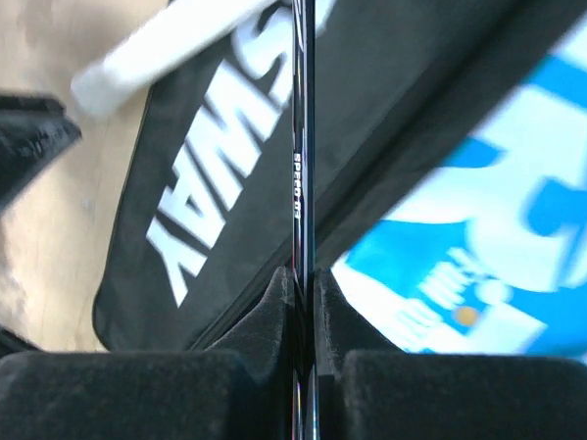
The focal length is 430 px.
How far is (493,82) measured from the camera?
17.7cm

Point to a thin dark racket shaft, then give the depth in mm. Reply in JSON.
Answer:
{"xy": [302, 166], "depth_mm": 127}

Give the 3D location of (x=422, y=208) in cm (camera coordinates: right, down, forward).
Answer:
(6.3, -0.6, 20.6)

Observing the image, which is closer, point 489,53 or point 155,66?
point 489,53

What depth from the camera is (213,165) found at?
0.864ft

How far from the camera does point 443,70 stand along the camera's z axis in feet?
0.606

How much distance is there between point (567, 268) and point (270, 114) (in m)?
0.165

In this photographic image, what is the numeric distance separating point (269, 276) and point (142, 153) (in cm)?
12.0

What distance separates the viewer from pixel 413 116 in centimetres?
19.5

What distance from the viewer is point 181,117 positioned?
26.6cm

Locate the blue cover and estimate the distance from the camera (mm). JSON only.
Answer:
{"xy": [553, 186], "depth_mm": 177}

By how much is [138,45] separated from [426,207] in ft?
0.580

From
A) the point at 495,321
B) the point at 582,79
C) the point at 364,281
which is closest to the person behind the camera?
the point at 582,79

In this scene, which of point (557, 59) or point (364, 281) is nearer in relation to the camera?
point (557, 59)

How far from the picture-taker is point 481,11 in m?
0.172

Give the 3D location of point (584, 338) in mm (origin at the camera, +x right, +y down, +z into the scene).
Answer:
(133, 54, 187)

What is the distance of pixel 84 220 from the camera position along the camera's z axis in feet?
1.123

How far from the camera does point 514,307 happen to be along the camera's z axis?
7.78 inches

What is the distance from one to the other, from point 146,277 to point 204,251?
0.198 ft
